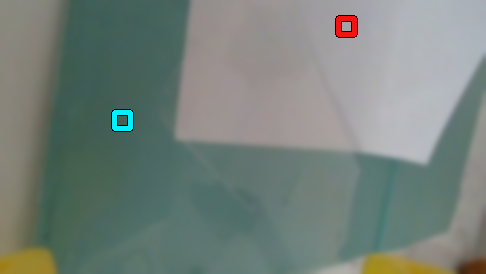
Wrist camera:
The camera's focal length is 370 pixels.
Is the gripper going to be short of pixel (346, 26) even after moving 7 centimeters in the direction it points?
yes
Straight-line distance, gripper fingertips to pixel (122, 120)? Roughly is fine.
around 5 centimeters
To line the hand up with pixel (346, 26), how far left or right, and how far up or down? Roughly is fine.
right 7 centimeters / up 4 centimeters
